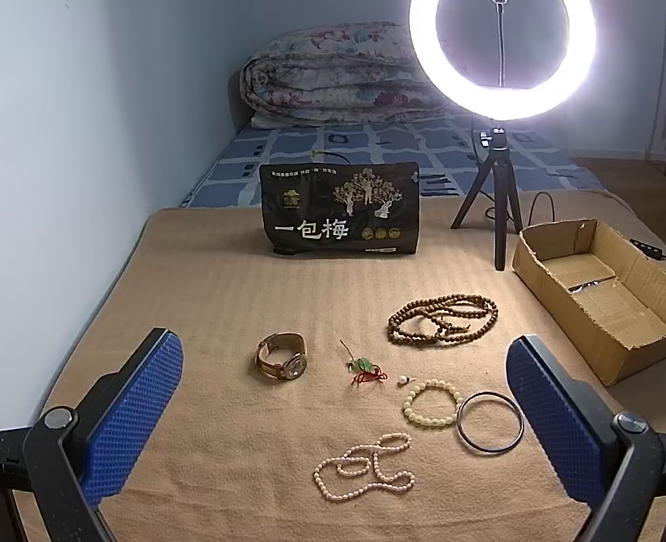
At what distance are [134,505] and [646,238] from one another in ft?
2.913

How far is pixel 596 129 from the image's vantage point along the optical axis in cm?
174.1

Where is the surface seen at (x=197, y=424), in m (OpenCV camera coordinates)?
(-0.140, 0.163, 0.382)

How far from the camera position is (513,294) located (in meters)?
0.521

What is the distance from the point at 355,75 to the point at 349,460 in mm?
1160

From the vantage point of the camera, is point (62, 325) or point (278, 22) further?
point (278, 22)

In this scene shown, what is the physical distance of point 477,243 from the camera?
2.083 ft

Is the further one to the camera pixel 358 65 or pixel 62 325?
pixel 358 65

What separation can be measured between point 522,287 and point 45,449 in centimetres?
57.5

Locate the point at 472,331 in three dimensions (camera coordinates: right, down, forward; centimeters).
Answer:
(17.1, 7.8, 47.2)

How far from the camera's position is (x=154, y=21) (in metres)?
0.650

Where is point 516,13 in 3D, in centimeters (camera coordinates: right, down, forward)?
(82.7, -112.3, 138.1)

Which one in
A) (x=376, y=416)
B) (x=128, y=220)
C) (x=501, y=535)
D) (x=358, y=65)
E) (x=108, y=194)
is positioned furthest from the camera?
(x=358, y=65)

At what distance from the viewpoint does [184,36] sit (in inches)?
31.74

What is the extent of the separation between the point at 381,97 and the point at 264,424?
1.136 meters

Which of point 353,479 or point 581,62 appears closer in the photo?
point 353,479

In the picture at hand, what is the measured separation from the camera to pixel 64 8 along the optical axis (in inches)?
14.97

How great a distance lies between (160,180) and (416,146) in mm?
691

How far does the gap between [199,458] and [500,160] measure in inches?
21.61

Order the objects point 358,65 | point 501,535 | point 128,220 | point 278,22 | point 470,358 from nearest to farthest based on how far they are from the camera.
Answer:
point 501,535, point 470,358, point 128,220, point 358,65, point 278,22

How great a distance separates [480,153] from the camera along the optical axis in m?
1.012

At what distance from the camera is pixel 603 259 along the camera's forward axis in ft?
1.763

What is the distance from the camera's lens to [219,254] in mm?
640
